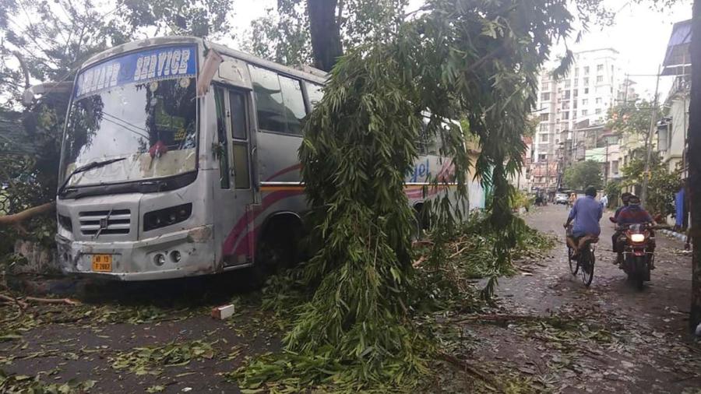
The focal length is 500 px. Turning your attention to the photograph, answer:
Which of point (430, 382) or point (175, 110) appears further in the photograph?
point (175, 110)

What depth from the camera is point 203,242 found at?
207 inches

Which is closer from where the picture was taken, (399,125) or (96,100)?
(399,125)

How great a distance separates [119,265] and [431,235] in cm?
338

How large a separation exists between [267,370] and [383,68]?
9.30 feet

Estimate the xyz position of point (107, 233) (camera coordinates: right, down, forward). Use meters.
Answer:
(-2.66, 0.40, 5.44)

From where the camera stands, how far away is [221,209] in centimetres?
548

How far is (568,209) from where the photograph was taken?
130 ft

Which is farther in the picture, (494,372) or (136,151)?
(136,151)

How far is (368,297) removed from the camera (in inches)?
161

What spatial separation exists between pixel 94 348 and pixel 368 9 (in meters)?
9.02

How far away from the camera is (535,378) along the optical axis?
386cm

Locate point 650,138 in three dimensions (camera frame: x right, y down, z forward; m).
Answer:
(14.57, -2.85, 24.14)

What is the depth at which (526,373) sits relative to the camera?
3.94 meters

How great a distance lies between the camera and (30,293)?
641 centimetres

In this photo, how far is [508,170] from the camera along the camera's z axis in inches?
193

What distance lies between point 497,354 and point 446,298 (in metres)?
1.75

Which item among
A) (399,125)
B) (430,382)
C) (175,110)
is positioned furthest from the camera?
(175,110)

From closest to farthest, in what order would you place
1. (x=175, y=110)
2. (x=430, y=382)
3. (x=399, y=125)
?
1. (x=430, y=382)
2. (x=399, y=125)
3. (x=175, y=110)

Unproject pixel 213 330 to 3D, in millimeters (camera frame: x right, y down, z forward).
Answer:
(-1392, 1353, 5039)

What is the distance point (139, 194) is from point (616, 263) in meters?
7.41

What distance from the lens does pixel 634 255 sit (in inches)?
287

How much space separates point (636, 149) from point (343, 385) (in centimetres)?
3044
